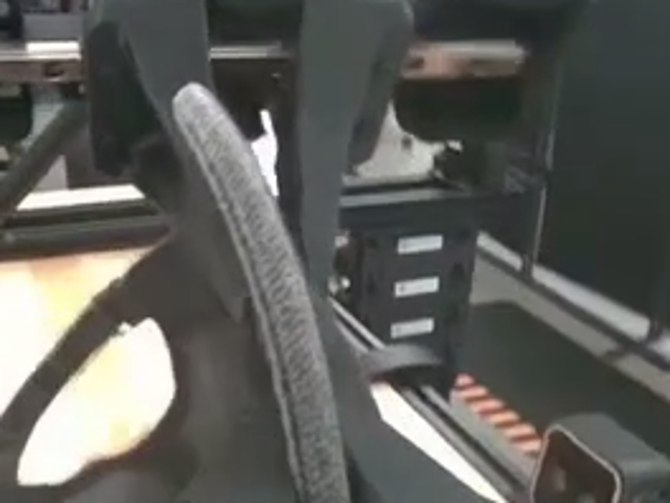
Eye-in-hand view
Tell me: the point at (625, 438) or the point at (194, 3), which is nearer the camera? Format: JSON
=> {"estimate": "point at (194, 3)"}
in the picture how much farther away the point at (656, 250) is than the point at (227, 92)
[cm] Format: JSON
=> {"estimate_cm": 226.1}
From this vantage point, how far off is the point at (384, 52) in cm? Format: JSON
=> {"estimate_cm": 21.5}
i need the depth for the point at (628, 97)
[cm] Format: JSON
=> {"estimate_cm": 248.1}
